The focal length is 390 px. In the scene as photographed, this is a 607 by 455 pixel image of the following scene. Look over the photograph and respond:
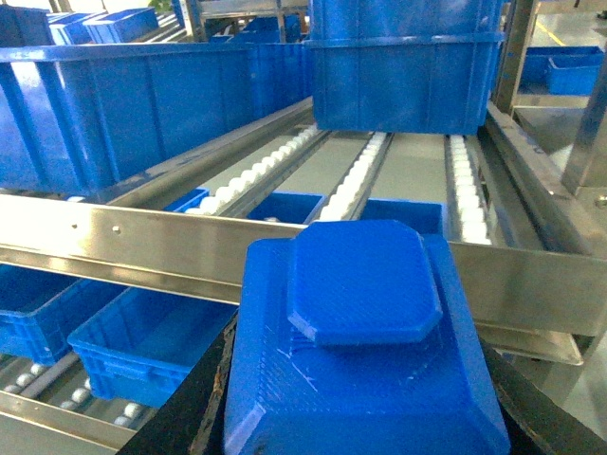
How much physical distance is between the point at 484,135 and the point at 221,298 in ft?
1.977

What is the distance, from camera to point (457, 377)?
2.44 inches

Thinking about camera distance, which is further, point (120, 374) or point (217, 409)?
point (120, 374)

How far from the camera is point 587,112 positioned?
1.147 ft

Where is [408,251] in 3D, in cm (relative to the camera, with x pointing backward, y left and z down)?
(-7.2, -1.8, 0.3)

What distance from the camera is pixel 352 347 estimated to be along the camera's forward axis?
0.065 meters

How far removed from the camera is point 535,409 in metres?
0.064

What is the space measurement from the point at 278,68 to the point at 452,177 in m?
0.578

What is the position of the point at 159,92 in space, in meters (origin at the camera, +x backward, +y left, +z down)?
(-0.550, 0.218, -0.208)

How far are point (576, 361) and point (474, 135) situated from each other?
0.532m

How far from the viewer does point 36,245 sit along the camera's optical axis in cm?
44.0

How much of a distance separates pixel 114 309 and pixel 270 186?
22.14 inches

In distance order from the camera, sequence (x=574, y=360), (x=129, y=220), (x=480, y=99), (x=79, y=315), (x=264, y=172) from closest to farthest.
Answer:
(x=574, y=360) < (x=129, y=220) < (x=264, y=172) < (x=480, y=99) < (x=79, y=315)

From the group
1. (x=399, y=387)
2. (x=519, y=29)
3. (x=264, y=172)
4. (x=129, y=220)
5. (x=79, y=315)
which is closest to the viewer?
(x=399, y=387)

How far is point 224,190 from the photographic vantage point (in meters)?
0.491

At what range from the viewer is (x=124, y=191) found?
1.476 ft

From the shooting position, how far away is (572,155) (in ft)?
1.239

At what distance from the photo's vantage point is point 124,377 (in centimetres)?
77.0

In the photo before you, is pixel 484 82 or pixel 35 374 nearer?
pixel 484 82

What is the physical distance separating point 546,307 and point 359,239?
0.927 feet

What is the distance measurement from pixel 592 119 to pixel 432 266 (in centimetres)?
36.8

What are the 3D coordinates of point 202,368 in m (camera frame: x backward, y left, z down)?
(-0.073, 0.021, 0.025)
